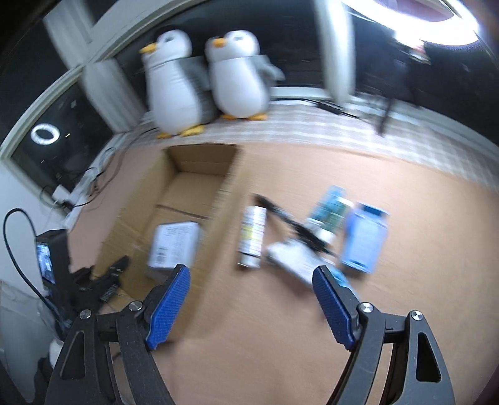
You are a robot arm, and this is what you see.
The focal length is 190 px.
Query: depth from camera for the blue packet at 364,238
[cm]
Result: 19.2 cm
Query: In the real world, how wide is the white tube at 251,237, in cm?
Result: 2.9 cm
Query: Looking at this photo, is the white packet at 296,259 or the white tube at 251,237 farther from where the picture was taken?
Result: the white tube
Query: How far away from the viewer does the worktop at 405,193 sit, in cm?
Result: 21.8 cm
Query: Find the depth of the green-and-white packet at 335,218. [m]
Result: 0.220 m
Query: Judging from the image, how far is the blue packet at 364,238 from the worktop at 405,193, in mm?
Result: 120 mm
